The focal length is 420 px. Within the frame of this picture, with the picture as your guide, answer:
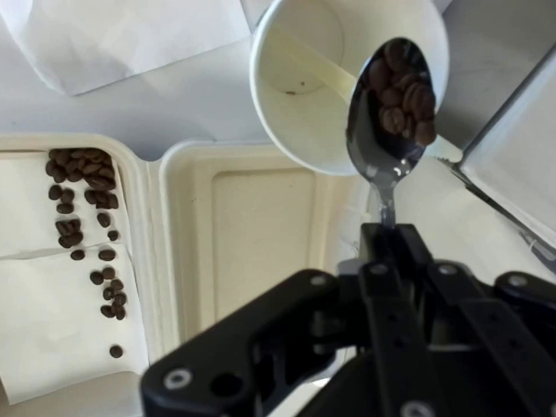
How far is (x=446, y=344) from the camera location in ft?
0.338

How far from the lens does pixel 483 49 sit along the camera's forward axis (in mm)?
239

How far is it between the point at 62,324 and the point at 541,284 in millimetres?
330

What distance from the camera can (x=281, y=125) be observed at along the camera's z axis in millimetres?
192

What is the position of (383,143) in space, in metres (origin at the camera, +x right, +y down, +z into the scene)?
(0.040, -0.025, 0.160)

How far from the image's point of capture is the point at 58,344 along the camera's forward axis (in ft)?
1.125

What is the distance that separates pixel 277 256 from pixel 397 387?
27.7 cm

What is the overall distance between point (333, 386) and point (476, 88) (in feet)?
0.658

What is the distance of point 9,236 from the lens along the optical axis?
298mm

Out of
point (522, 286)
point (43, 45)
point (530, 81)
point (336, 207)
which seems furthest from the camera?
point (336, 207)

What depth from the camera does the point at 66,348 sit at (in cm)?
34.6

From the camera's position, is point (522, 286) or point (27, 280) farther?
point (27, 280)

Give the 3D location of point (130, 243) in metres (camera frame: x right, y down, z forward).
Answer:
(-0.103, 0.025, 0.307)

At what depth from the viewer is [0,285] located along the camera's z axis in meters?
0.312

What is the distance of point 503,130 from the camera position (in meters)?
0.199

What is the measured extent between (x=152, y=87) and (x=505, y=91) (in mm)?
208

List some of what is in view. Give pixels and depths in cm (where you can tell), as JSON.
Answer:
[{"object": "grey metal spoon", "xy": [370, 145], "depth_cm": 16.1}, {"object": "white patterned paper cup", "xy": [290, 63]}]

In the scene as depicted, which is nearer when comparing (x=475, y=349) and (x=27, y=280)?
(x=475, y=349)
